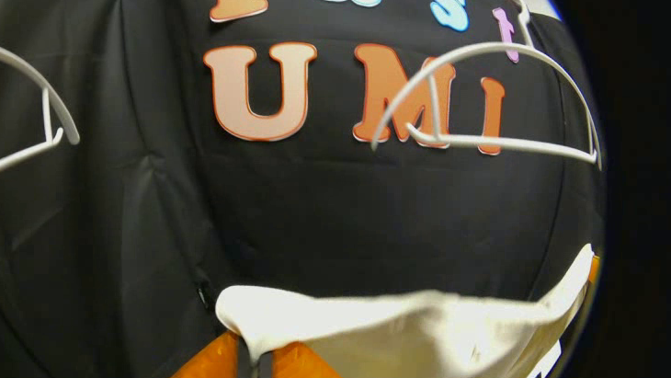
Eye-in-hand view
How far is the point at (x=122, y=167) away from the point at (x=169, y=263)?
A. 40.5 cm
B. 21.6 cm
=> A
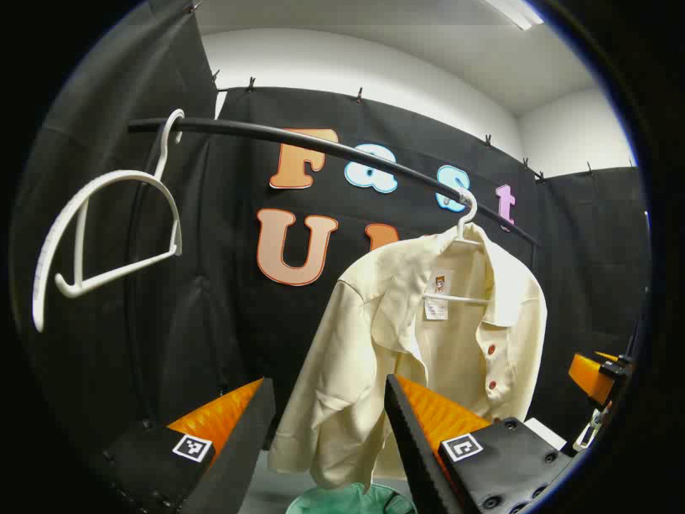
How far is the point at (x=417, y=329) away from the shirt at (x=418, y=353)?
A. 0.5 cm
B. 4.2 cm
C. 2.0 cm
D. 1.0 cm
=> B
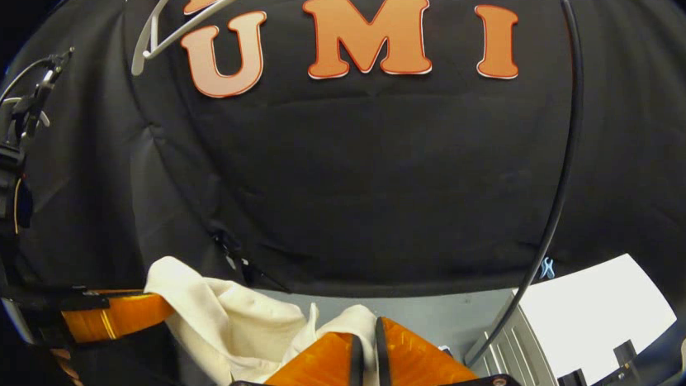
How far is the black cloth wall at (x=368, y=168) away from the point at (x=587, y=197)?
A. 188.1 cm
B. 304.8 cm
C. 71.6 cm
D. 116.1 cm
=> D
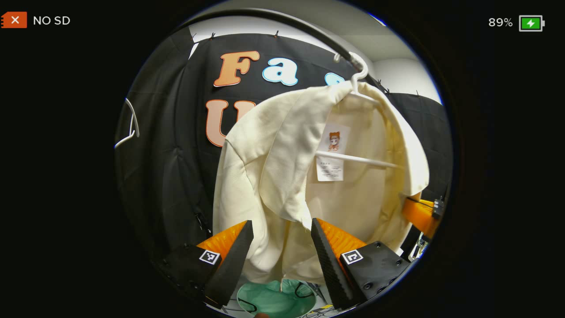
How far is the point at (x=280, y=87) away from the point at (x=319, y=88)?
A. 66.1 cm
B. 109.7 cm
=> A
